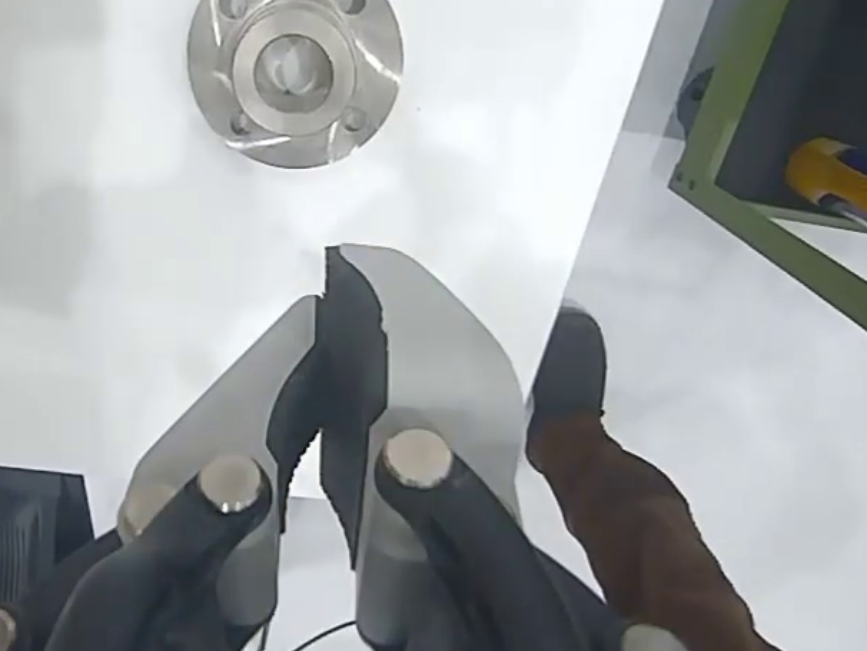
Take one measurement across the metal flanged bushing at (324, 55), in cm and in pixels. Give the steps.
Real size ≈ 5.6 cm
Endpoints: (188, 55), (401, 55)
Size in the image = 401 - 188 = 213 px
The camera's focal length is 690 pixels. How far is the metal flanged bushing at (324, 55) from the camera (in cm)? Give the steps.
Depth = focal length * real size / size in the image = 690 * 5.6 / 213 = 18.1 cm
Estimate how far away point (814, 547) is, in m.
1.128
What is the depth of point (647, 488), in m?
0.789
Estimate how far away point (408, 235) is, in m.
0.210
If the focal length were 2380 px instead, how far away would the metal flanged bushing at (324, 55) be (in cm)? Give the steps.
Depth = focal length * real size / size in the image = 2380 * 5.6 / 213 = 62.6 cm
